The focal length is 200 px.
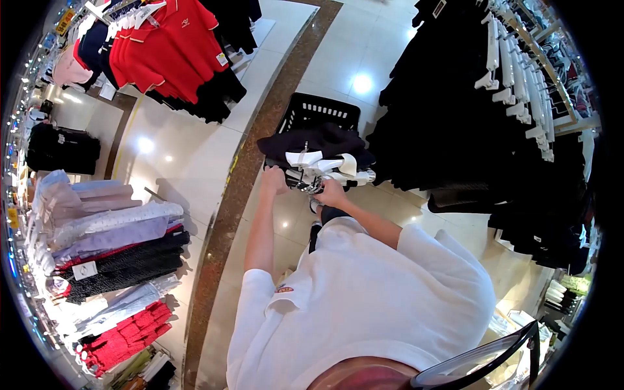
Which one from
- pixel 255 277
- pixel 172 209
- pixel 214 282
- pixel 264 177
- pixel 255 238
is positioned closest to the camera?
pixel 255 277

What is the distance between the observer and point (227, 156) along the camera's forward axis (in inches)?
56.47

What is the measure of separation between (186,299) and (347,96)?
89.55 inches

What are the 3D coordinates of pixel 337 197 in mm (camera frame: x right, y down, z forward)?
(104, 42, 577)

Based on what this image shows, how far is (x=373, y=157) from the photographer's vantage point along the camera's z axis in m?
0.78

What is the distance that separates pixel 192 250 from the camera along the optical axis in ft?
4.71

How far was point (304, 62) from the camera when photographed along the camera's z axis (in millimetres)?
1435

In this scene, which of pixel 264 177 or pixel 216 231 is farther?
pixel 216 231

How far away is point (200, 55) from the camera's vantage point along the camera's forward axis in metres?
0.77

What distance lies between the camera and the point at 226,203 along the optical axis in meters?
1.46

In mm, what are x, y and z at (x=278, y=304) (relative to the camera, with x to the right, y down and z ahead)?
(-42, 219, 311)

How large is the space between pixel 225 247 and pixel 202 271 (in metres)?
0.35

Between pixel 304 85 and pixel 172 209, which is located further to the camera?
pixel 304 85

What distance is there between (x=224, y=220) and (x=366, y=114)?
135.9 cm

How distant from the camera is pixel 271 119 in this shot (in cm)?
142.4

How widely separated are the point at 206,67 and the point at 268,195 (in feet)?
2.86

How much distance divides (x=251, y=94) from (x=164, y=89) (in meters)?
0.76

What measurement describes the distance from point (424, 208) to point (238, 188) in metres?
1.45

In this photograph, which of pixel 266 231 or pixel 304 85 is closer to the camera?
pixel 266 231

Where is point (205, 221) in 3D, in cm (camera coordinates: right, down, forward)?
(-77.0, 30.6, 144.2)

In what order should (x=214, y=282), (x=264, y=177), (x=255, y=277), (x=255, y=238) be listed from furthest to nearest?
(x=214, y=282) → (x=264, y=177) → (x=255, y=238) → (x=255, y=277)

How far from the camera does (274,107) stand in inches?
56.37

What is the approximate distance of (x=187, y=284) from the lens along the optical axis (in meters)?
1.41
